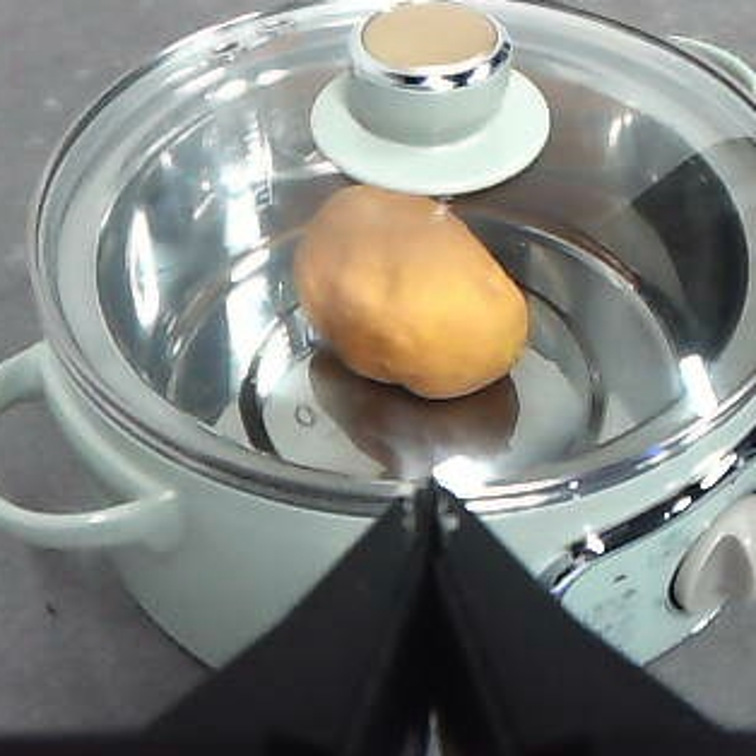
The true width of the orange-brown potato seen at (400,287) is 9 cm.
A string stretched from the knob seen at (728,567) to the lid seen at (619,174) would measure 16 cm.
